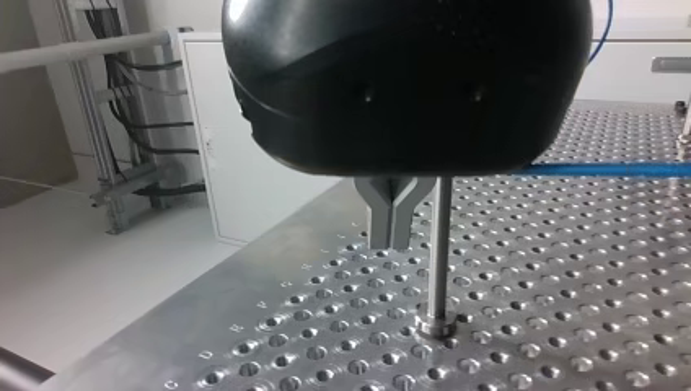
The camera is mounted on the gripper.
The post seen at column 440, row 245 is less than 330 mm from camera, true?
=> yes
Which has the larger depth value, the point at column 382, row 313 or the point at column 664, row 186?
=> point at column 664, row 186
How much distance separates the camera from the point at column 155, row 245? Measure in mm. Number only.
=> 1805
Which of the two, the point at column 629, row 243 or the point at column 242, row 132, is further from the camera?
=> point at column 242, row 132
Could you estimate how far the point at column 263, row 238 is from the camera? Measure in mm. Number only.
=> 315
